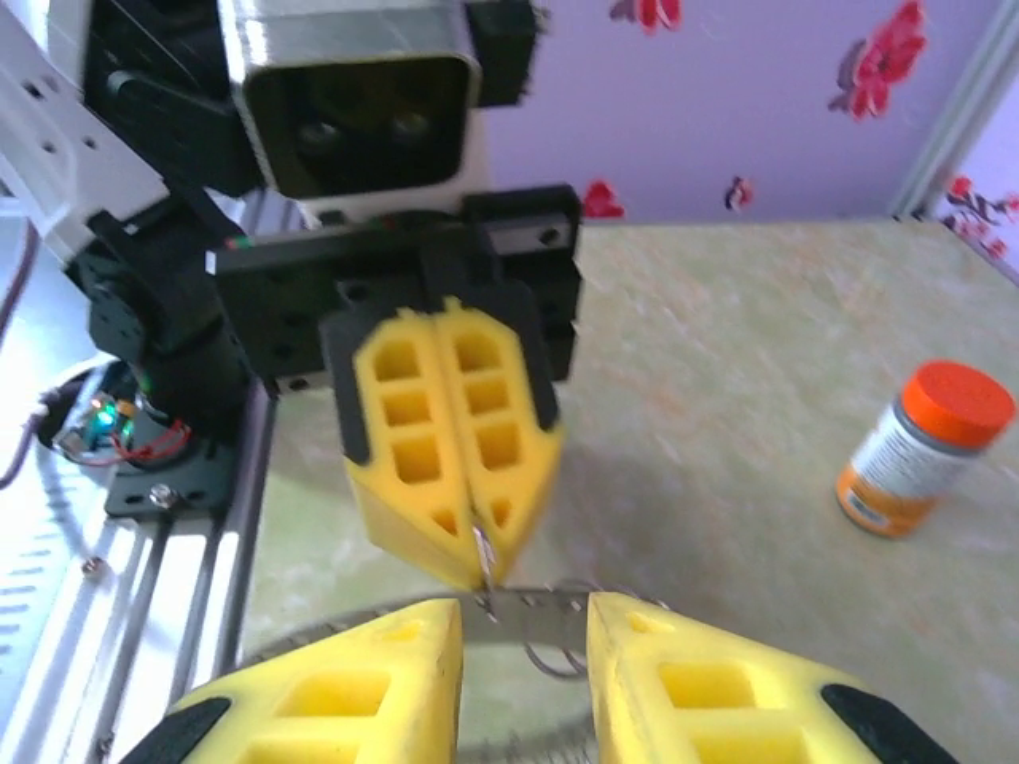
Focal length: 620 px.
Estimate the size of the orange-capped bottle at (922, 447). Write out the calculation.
Actual size ≈ 11.5 cm
Opposite edges: (860, 525), (982, 373)
Size in pixels = √((982 - 860)² + (525 - 373)²) = 195 px
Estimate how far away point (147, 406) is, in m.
0.41
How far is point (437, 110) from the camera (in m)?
0.12
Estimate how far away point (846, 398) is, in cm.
48.4
